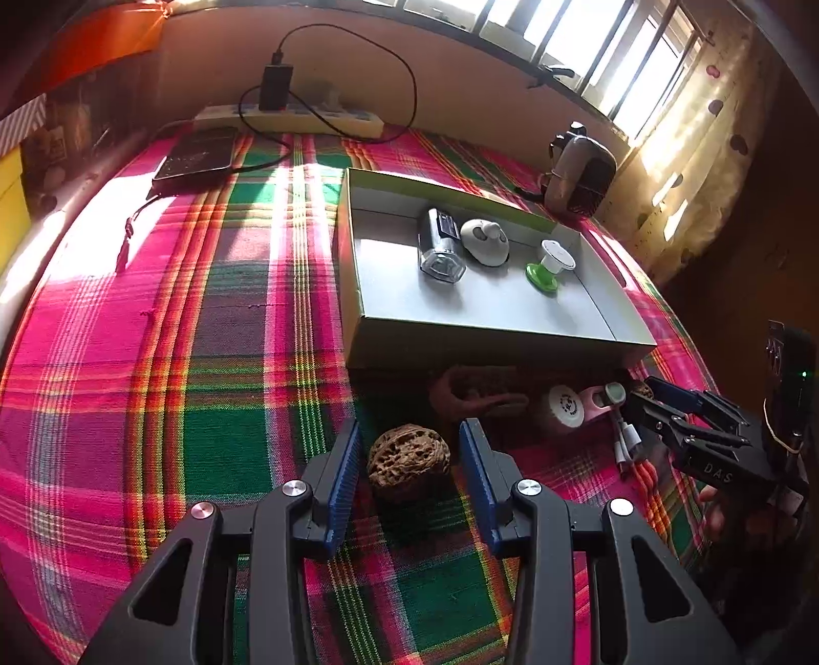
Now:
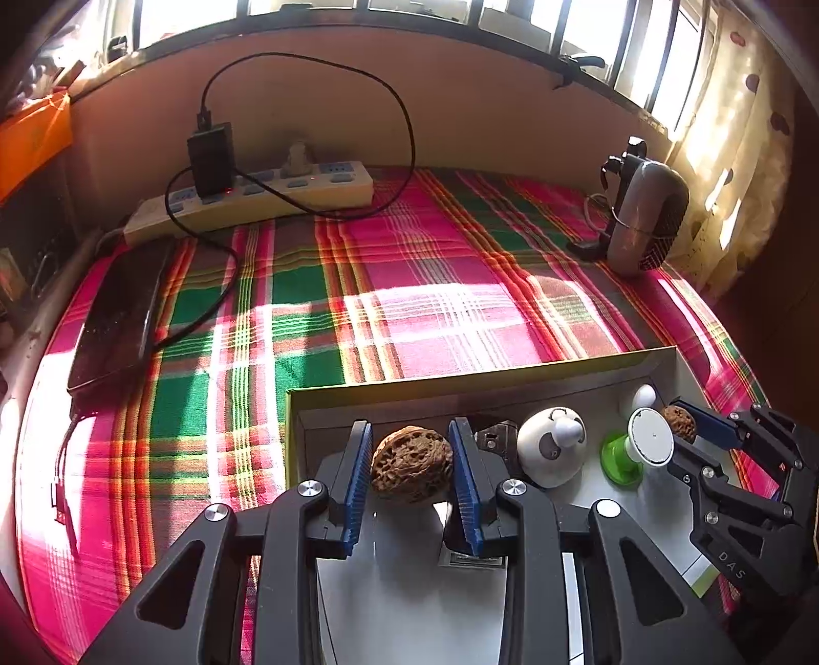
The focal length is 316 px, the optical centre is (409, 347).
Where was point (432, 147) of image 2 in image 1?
[426, 116]
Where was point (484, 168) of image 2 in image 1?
[463, 138]
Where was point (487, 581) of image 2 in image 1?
[446, 290]
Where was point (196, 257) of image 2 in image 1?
[255, 142]
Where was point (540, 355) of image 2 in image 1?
hidden
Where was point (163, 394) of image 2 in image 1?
[240, 188]
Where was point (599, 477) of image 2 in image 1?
[520, 276]
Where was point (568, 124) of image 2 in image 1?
[535, 117]
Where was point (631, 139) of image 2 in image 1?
[574, 124]
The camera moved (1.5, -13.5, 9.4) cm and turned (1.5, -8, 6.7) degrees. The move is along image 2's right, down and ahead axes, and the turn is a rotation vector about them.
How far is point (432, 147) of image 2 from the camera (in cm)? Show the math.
Same point in image 1: (426, 116)
Lens distortion: too large to triangulate
Depth ≈ 36.5 cm
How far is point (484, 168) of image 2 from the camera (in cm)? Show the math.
Same point in image 1: (463, 138)
Lens distortion: too large to triangulate
Depth ≈ 40.9 cm
